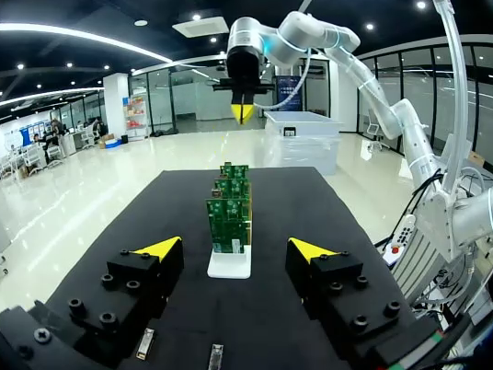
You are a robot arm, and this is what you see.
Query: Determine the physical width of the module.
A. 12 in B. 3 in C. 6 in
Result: B.
